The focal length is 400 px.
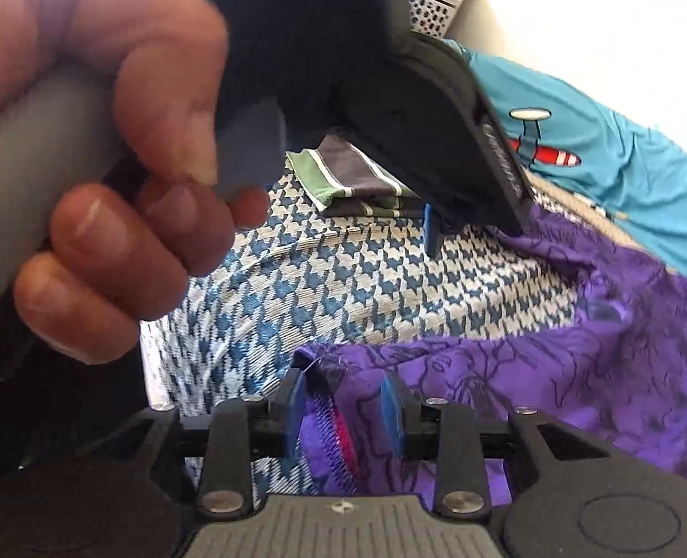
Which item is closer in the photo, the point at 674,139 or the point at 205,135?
the point at 205,135

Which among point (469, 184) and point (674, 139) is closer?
point (469, 184)

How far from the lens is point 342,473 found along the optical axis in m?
0.160

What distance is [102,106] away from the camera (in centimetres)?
6.2

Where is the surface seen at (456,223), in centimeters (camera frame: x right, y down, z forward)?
(4.5, -2.2, 15.8)

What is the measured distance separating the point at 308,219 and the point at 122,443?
25.8 cm

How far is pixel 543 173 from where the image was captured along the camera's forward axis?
56.7cm

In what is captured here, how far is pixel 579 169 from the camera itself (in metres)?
0.530

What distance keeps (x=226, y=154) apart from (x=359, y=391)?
0.115 meters

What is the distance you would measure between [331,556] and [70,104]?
3.31 inches

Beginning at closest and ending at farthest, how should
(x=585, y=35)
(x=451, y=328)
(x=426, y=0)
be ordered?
(x=451, y=328)
(x=585, y=35)
(x=426, y=0)

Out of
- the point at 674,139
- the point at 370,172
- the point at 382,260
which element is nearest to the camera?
the point at 382,260

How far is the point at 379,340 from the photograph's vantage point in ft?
0.762

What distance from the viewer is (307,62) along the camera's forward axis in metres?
0.097

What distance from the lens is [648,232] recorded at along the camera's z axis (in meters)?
0.455

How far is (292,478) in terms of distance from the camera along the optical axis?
0.559 feet

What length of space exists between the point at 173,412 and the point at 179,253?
0.118 feet

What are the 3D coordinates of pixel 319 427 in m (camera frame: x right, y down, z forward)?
(-0.011, 0.065, 0.172)

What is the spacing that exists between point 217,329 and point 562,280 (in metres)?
0.308

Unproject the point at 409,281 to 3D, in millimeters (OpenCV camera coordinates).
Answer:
(46, 2, 283)

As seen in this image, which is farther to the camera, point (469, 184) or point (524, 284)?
point (524, 284)

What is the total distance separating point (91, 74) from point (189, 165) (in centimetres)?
2.8

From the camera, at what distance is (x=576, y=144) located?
0.535m
